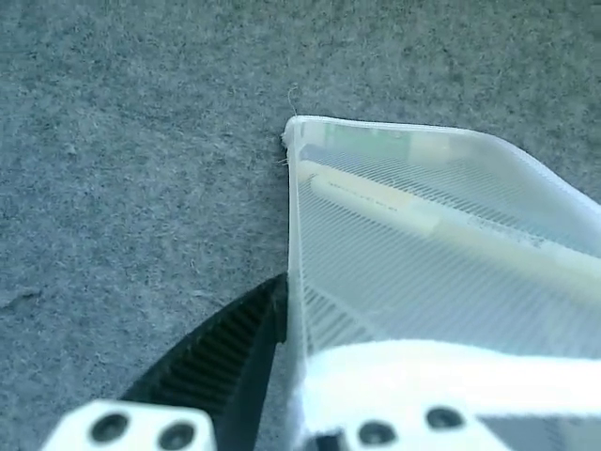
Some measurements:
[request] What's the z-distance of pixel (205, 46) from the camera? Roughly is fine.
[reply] about 10 inches
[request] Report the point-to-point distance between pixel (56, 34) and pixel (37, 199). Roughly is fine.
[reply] about 4 inches
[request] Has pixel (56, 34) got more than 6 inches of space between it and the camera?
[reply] yes
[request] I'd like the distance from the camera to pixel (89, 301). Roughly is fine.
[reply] about 11 inches
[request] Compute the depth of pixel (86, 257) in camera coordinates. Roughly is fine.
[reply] about 11 inches
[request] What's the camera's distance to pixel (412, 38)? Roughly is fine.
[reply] about 10 inches
